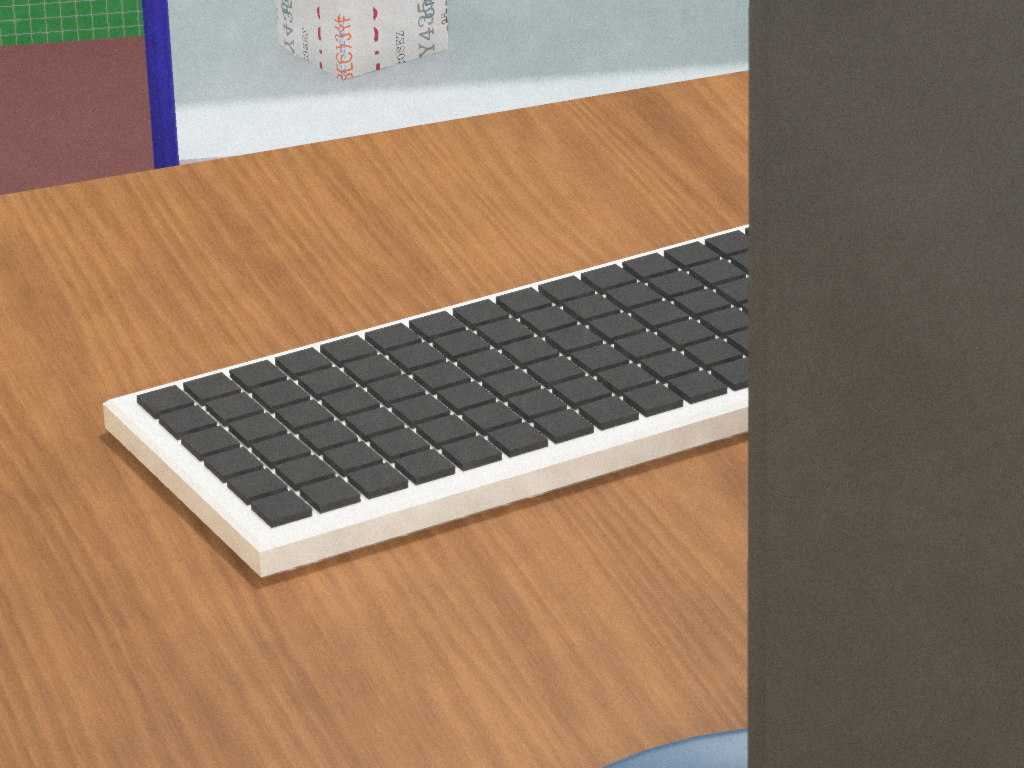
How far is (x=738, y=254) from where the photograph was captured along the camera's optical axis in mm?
1534

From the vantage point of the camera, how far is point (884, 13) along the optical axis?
0.78 metres

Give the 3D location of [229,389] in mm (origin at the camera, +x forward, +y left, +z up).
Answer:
(1443, 104, -2)

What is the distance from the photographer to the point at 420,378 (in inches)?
56.97

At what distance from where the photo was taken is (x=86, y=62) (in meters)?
3.60

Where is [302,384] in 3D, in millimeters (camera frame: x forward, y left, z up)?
(1448, 78, 0)

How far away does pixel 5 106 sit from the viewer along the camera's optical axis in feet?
11.54

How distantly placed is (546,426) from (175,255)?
23.9 cm

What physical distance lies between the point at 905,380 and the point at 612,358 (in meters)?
0.64

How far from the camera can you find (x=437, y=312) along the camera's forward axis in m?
1.50

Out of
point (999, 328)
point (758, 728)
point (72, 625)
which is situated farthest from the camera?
point (72, 625)

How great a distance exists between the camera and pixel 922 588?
0.83m

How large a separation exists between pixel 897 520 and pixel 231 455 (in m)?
0.59

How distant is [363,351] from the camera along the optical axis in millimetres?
1468

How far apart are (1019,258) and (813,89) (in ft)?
0.18

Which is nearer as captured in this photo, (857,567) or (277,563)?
(857,567)

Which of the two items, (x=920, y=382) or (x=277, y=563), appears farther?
(x=277, y=563)

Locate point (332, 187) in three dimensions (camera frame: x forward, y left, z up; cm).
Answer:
(164.1, 7.5, 8.2)

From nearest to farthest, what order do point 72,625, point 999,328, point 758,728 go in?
point 999,328, point 758,728, point 72,625

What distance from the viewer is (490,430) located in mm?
1412

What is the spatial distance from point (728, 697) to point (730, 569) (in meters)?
0.08

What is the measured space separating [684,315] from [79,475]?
0.24 metres
